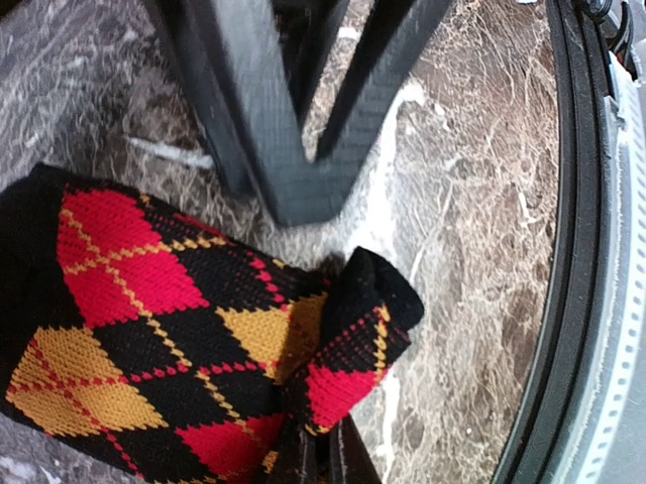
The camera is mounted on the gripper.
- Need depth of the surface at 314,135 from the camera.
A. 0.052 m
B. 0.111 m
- B
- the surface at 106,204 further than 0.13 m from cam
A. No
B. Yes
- A
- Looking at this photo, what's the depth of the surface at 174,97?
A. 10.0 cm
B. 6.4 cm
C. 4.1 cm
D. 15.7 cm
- A
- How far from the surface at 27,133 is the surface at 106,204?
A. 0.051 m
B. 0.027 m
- A
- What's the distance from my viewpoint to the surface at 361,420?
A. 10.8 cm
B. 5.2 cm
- A
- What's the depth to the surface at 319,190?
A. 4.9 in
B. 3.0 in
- B
